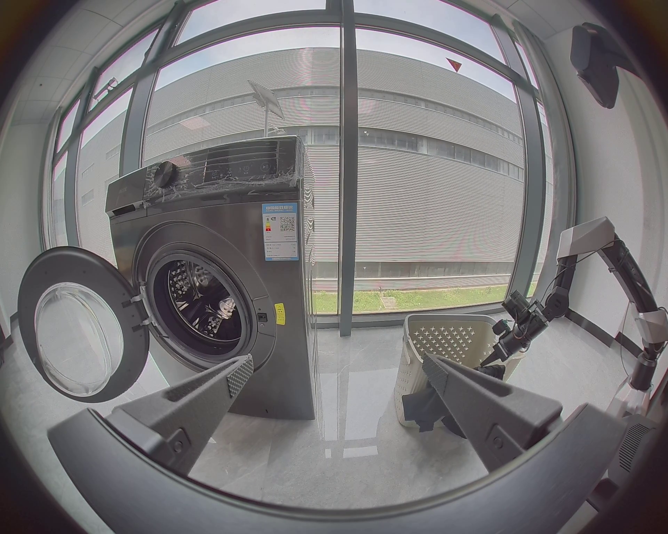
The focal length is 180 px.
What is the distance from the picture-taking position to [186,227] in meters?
0.321

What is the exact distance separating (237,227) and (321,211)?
669 millimetres

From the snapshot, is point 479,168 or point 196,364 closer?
point 196,364

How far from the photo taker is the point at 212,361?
43.3 cm

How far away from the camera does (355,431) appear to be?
0.500 m

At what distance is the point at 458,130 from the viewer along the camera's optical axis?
2.694 ft

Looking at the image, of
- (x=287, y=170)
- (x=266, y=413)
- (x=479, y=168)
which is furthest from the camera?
(x=479, y=168)

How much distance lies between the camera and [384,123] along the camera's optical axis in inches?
32.02

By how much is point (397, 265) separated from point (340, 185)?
58.9 cm

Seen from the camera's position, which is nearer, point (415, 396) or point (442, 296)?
point (415, 396)

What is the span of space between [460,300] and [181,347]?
1.629 meters

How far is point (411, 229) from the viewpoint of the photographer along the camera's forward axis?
101.8 cm

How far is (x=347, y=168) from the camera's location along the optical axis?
77.3 cm

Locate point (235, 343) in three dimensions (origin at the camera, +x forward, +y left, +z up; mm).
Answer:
(474, 293, -228)

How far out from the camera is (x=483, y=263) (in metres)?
1.115

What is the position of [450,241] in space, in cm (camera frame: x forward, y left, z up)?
(105.2, -76.4, 16.4)

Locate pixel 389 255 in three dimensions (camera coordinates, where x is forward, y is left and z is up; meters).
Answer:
(1.060, -0.335, 0.071)

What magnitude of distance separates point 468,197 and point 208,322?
1.503 meters

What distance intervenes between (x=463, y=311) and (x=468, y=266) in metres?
0.345

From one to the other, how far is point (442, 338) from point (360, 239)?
2.155 ft

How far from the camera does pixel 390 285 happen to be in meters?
1.124

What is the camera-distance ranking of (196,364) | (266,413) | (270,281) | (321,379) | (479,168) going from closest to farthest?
(270,281), (196,364), (266,413), (321,379), (479,168)

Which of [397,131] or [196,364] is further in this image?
[397,131]
